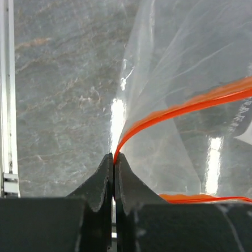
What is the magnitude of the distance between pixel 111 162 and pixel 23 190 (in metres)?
0.363

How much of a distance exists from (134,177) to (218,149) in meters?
0.313

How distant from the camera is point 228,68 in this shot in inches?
14.21

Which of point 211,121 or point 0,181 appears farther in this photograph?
point 0,181

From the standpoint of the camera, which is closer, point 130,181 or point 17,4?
point 130,181

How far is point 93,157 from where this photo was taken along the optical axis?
39.7 centimetres

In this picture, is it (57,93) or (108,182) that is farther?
(57,93)

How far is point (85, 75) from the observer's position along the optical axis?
1.249ft

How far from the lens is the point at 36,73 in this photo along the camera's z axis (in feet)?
1.272

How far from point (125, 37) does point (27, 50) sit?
171 mm

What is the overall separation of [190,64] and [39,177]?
1.103 ft

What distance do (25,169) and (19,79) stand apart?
0.553 feet

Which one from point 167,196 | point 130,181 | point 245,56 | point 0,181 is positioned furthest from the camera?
point 0,181

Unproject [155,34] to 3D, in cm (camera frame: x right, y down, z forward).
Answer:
(4.8, -14.9, 36.4)

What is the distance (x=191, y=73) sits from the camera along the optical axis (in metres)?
0.368

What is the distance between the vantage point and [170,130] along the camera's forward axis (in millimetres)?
375

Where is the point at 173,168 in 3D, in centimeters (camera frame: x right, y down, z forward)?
(8.3, 7.4, 38.5)

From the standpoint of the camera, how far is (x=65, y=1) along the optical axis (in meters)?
0.369

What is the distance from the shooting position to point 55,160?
404mm

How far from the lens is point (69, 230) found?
0.030 metres

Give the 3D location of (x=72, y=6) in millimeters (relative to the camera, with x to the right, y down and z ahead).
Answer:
(-90, -201, 369)

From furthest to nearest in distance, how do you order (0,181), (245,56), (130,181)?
(0,181), (245,56), (130,181)

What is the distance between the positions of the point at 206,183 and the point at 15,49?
0.407 meters
